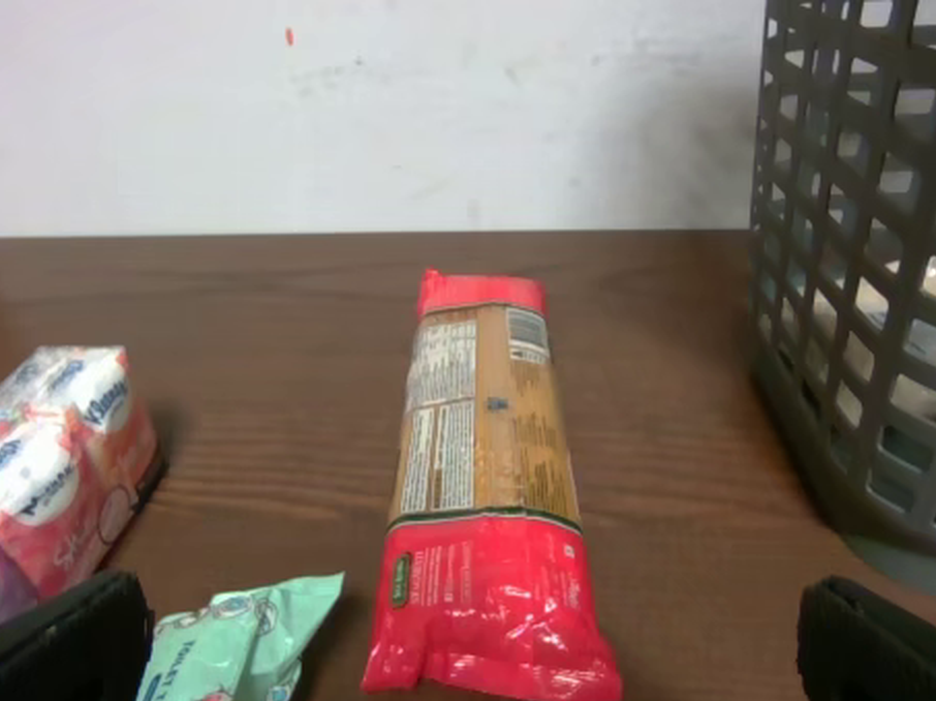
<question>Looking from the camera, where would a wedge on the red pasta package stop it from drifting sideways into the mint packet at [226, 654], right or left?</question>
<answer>Left.</answer>
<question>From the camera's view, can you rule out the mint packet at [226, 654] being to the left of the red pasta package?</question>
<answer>No.</answer>
